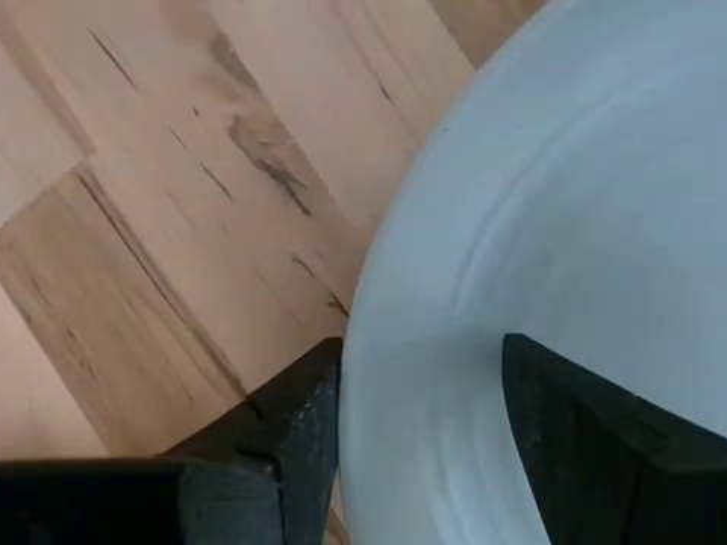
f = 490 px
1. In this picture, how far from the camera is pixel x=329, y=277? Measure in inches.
4.9 in.
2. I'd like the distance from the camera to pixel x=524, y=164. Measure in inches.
4.2 in.
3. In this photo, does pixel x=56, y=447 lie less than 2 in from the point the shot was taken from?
No.
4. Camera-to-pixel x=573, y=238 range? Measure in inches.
4.3 in.
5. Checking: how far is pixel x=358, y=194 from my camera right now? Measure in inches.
4.8 in.
